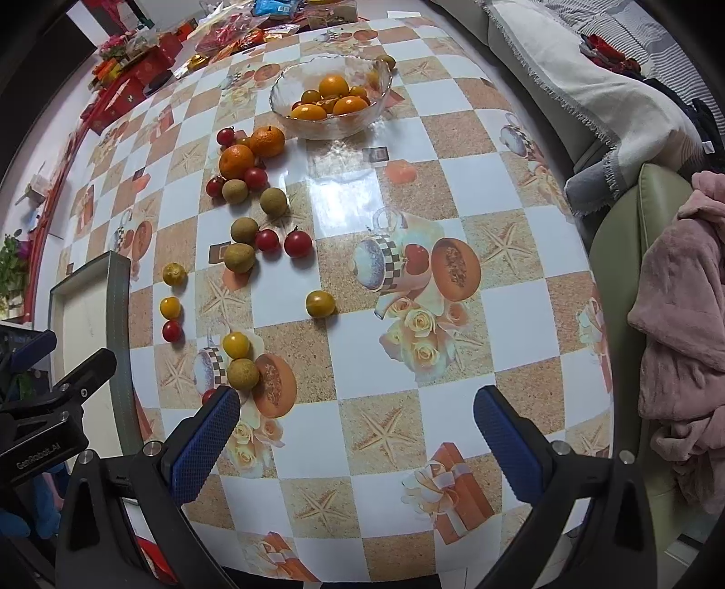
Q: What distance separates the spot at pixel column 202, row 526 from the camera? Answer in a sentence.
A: The depth of the spot at pixel column 202, row 526 is 194mm.
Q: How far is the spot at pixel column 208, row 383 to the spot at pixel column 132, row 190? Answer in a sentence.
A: A string stretched from the spot at pixel column 208, row 383 to the spot at pixel column 132, row 190 would measure 306mm.
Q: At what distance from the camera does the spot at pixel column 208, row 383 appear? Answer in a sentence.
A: The spot at pixel column 208, row 383 has a depth from the camera of 219mm.
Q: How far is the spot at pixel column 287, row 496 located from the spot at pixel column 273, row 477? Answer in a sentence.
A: Taking depth into account, the spot at pixel column 287, row 496 and the spot at pixel column 273, row 477 are 21mm apart.
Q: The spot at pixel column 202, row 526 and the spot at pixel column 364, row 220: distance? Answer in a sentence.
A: The estimated distance from the spot at pixel column 364, row 220 to the spot at pixel column 202, row 526 is 350mm.
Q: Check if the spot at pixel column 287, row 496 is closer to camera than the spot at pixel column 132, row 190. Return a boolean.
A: true
